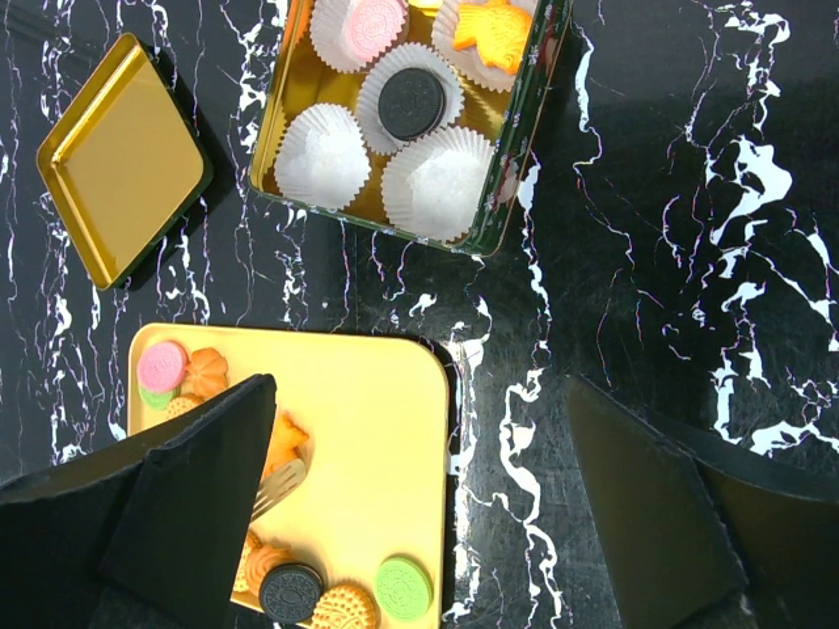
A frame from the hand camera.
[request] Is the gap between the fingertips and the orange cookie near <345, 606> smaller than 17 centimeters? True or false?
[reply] False.
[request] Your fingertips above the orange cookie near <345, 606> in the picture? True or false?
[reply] True.
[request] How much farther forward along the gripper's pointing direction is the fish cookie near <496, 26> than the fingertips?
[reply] 24.9 centimeters.
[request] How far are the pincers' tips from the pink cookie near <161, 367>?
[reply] 36.5 centimeters.
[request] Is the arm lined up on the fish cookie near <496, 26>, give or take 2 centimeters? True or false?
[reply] False.
